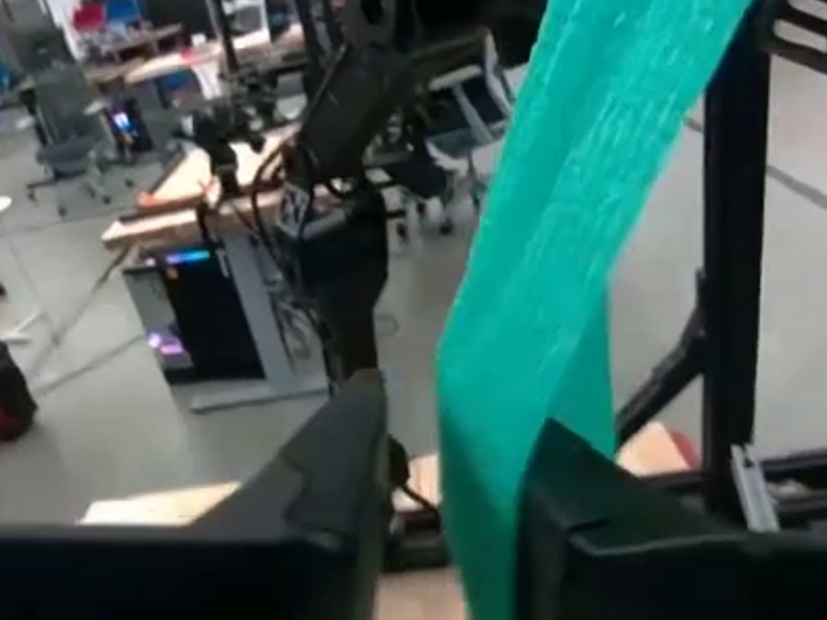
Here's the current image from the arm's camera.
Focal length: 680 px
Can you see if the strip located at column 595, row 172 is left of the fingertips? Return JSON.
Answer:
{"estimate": false}
